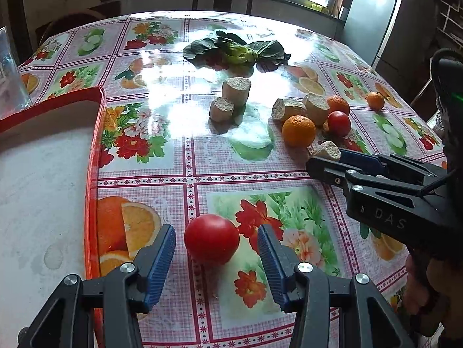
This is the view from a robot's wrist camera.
vertically in the picture, does the yellow fruit at 299,132 go down or up to reach the red tomato at 212,238? -> down
Is the red tomato at 212,238 to the left or right of the yellow fruit at 299,132 in the image? -> left
Is the yellow fruit at 299,132 a place that the red tomato at 212,238 reaches by moving closer to the camera or farther from the camera? -> farther
Quick one: the red tomato at 212,238 wider than 0.6 in? -> yes
